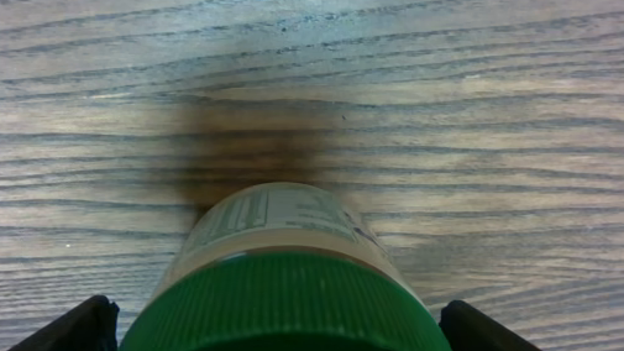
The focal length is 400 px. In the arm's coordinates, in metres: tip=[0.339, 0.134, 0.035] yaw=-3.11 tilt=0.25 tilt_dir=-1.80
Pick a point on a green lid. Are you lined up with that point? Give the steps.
Green lid: at (288, 323)
Going straight down, the gripper lands at: (281, 251)
Offset right in the image ~ -0.002 m
Offset up in the image ~ 0.020 m (measured parallel to the ground, though from here the point appears below the landing spot)
Image right, in the arm's axes = (cos(yaw), sin(yaw)) = (cos(-3.11), sin(-3.11)) = (-1.000, -0.032)
Image up, in the arm's axes = (-sin(yaw), cos(yaw)) = (0.032, -1.000)
Move = offset right * image right + offset up * image up = -0.002 * (-1.000, -0.032) + 0.020 * (0.032, -1.000) = (0.003, -0.020) m
Goal = tip + move = (0.339, 0.134) + (0.003, -0.020) = (0.342, 0.114) m
Distance to move = sqrt(0.003**2 + (-0.020)**2) = 0.02022 m
Lined up (within 0.02 m)? 0.02022 >= 0.02, so no
